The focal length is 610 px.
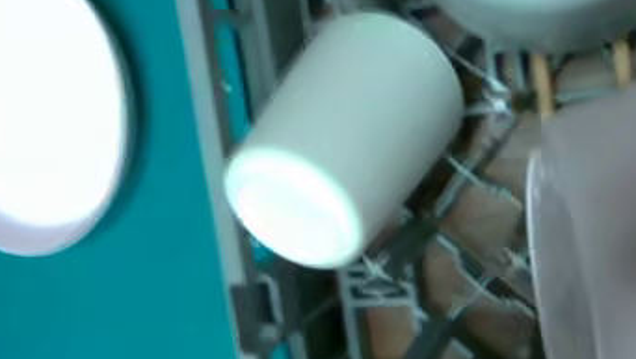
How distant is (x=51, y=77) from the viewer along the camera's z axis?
389mm

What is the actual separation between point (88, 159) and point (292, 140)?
22.4cm

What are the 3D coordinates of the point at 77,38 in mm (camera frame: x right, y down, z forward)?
(-145, -85, 375)

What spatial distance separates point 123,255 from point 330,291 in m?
0.15

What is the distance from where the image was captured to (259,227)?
22.4 cm

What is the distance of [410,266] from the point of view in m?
0.30

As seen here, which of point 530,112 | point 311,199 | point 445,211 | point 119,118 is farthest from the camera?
point 119,118

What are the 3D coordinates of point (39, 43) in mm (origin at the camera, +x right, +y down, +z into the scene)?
(-172, -84, 388)

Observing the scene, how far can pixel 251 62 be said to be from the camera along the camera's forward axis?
0.875 feet

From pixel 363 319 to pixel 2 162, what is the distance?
268 millimetres

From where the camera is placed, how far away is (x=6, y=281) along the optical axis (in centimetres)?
43.6

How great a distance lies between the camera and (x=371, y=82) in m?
0.22

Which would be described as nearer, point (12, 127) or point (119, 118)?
point (119, 118)

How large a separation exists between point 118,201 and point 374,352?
0.607 ft

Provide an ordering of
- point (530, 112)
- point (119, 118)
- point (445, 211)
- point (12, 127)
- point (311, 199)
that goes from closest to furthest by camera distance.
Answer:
point (311, 199), point (530, 112), point (445, 211), point (119, 118), point (12, 127)

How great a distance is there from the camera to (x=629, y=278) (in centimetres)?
12.0

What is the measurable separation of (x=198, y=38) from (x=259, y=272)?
96mm

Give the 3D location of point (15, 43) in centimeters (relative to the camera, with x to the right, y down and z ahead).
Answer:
(-19.1, -8.6, 39.7)

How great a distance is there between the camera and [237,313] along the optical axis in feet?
0.80

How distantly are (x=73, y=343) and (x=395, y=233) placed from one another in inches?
9.92

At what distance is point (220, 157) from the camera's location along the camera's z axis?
0.760 feet

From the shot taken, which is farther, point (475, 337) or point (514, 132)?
point (475, 337)

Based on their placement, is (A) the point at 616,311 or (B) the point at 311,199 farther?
(B) the point at 311,199
